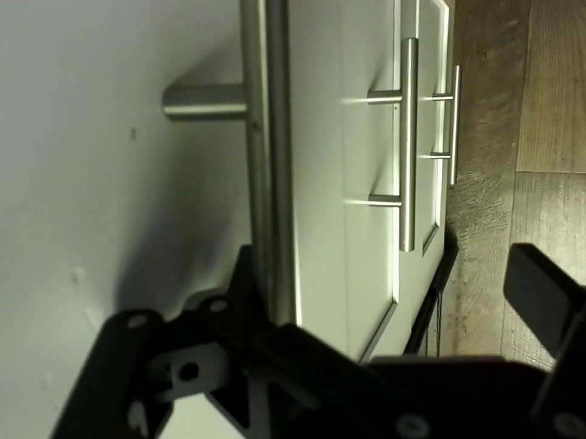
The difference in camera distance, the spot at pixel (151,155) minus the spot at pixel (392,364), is 1.1 inches.
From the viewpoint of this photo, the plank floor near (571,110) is 29.4 inches away.
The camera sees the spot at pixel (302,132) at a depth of 8.6 inches.
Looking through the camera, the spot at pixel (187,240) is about 5.5 inches away.
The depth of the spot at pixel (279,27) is 4.2 inches.
